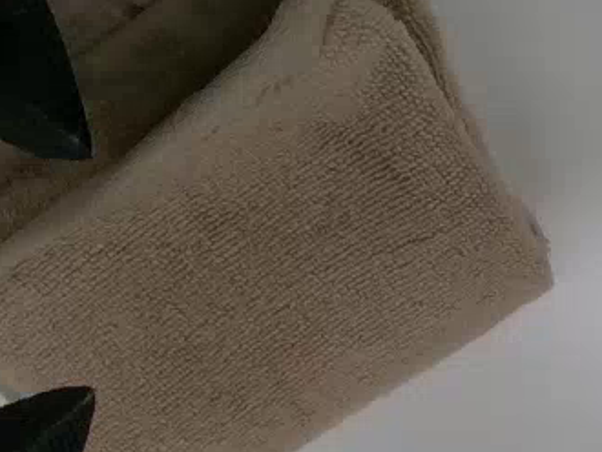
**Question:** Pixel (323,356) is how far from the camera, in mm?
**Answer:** Estimated at 260mm.

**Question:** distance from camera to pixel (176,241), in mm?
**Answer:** 240mm, roughly.

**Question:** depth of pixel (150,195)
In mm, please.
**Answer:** It's roughly 230mm from the lens.

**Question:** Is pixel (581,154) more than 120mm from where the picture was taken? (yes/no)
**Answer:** yes

